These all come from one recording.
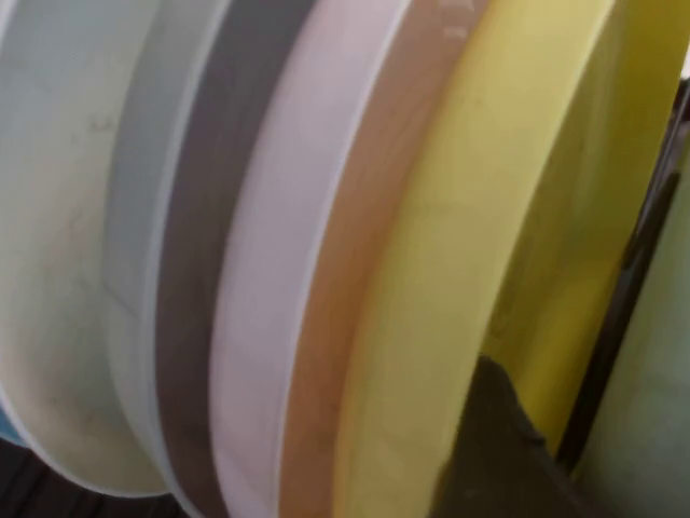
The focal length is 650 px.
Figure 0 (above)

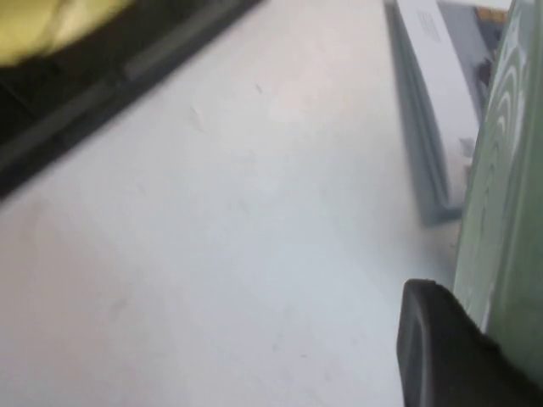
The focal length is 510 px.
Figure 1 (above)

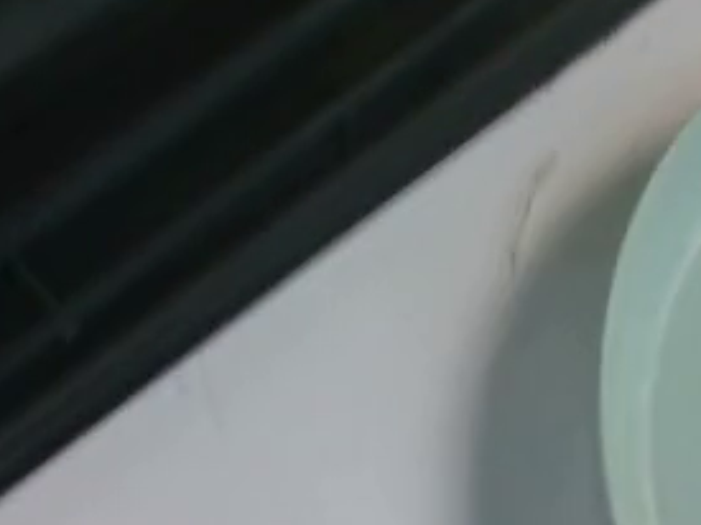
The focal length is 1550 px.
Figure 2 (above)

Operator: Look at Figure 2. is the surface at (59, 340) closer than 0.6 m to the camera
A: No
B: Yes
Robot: B
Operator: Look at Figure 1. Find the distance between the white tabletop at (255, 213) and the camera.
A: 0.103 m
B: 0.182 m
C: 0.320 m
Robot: C
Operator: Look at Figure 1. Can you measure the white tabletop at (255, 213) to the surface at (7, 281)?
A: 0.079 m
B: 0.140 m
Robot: B
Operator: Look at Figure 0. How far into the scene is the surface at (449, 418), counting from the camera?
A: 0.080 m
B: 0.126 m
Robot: A
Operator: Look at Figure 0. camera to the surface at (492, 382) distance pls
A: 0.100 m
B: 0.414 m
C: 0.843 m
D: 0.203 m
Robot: A
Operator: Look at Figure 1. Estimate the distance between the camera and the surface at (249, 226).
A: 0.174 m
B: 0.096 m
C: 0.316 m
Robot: C
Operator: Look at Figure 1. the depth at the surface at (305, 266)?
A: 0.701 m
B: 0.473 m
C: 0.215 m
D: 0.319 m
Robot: D
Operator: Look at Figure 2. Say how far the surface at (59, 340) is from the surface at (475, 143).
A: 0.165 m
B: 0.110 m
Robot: B
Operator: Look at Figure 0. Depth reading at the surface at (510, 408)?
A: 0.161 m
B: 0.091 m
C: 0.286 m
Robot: B
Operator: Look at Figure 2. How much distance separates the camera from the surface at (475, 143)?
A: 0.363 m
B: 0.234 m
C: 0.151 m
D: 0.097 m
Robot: A
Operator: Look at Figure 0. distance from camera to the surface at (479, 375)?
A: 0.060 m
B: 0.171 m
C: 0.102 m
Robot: C
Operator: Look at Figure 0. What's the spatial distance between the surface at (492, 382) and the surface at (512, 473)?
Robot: 0.027 m
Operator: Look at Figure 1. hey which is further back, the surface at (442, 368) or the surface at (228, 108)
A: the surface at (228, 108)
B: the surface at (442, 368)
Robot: A
